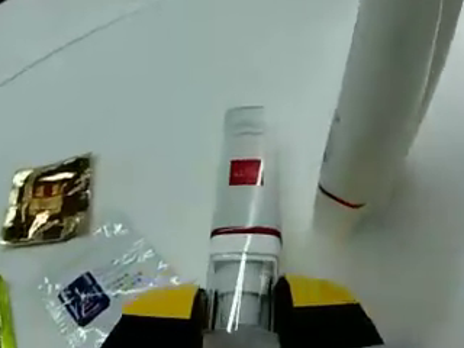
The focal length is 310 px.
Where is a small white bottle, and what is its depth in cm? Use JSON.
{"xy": [245, 248], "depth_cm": 10.4}
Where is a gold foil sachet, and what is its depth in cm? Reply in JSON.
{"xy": [51, 196], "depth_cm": 16.9}
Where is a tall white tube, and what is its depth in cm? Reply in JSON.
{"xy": [377, 116], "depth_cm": 8.7}
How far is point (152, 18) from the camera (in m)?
0.369
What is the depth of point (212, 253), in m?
0.108
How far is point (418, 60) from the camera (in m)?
0.071
